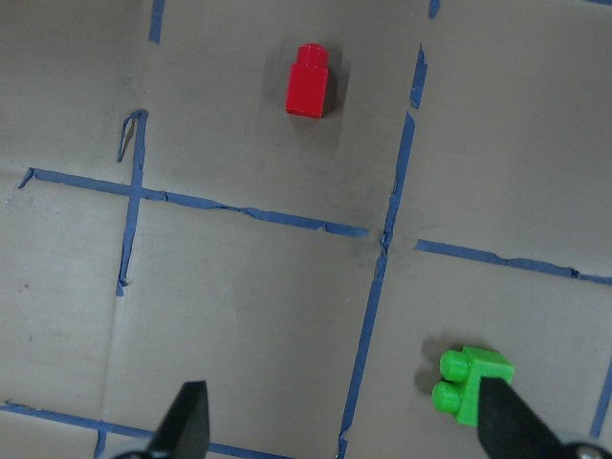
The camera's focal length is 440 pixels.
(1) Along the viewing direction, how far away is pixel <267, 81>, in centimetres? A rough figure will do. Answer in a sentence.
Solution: Pixel <267, 81> is at a depth of 40 cm.
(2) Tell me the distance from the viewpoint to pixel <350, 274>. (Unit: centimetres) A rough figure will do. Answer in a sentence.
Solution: The z-distance from the camera to pixel <350, 274> is 42 cm.
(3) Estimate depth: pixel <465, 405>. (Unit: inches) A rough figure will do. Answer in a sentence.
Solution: In camera coordinates, pixel <465, 405> has a depth of 16 in.
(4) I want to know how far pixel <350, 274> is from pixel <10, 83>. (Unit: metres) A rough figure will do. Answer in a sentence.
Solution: The actual distance between pixel <350, 274> and pixel <10, 83> is close to 0.36 m.
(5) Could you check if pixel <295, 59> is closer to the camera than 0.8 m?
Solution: yes
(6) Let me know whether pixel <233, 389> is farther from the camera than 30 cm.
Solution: yes
